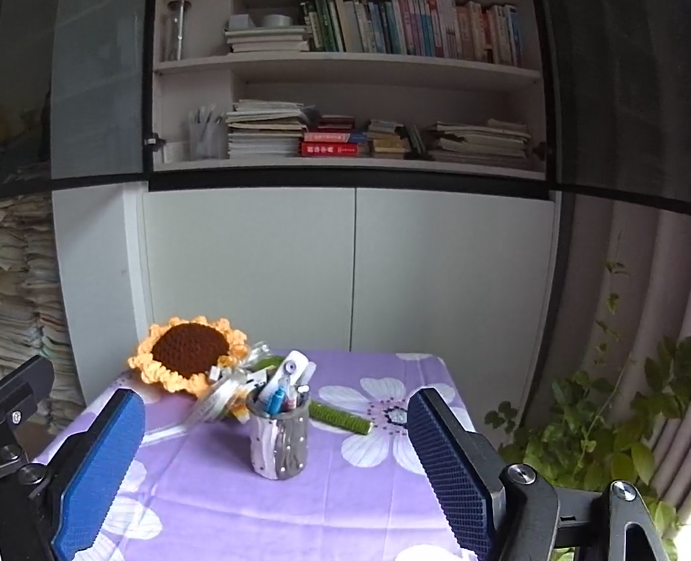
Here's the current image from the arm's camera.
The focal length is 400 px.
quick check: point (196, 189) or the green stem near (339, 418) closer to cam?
The green stem near (339, 418) is closer to the camera.
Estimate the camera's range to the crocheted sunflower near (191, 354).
The crocheted sunflower near (191, 354) sits about 58.7 centimetres away.
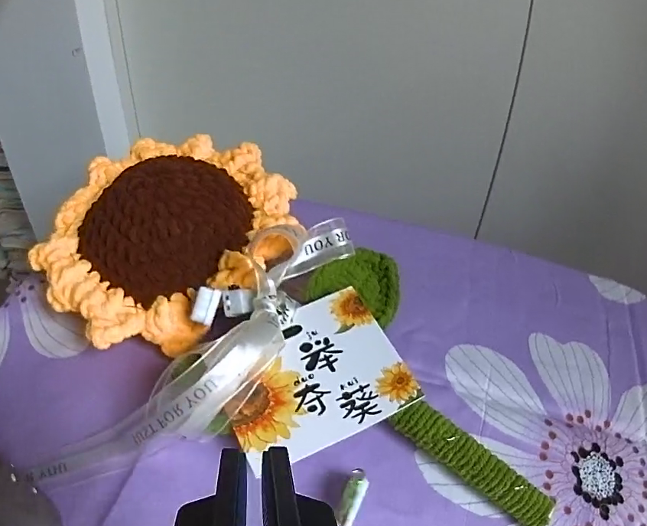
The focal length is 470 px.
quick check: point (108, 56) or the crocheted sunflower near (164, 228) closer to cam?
The crocheted sunflower near (164, 228) is closer to the camera.
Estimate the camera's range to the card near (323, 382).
The card near (323, 382) sits about 26.9 centimetres away.
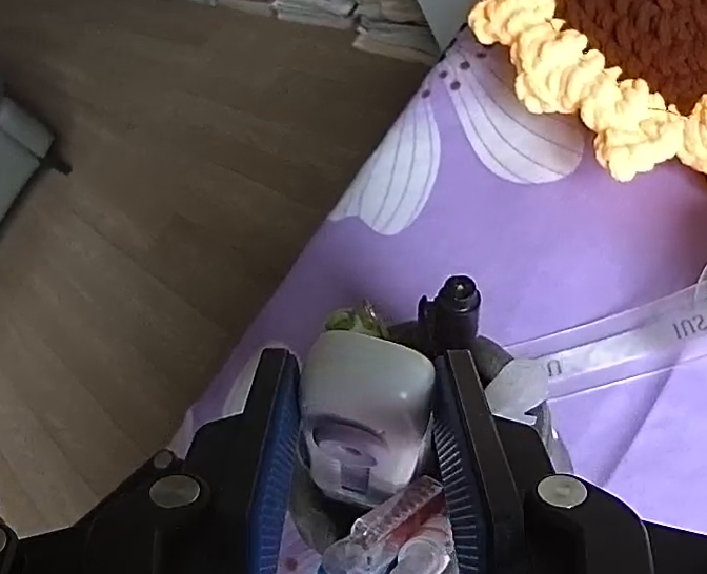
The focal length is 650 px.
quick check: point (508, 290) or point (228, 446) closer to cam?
Point (228, 446) is closer to the camera.
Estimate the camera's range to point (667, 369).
Point (667, 369) sits about 23.2 centimetres away.
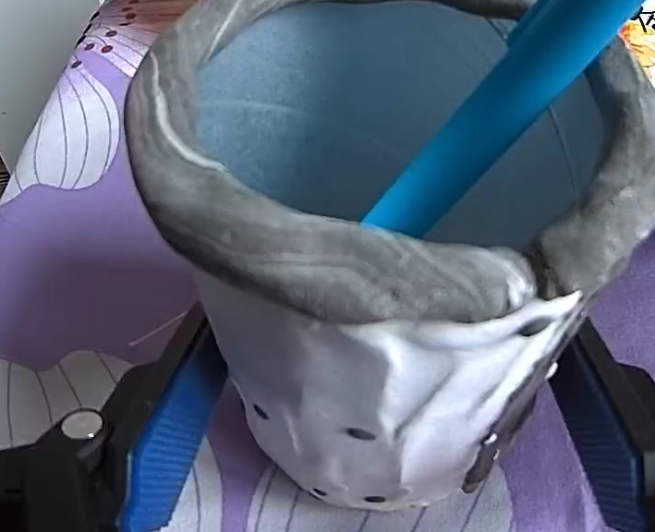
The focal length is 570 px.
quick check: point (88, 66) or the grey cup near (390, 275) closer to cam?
The grey cup near (390, 275) is closer to the camera.
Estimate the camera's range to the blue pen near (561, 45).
The blue pen near (561, 45) sits about 6.5 centimetres away.
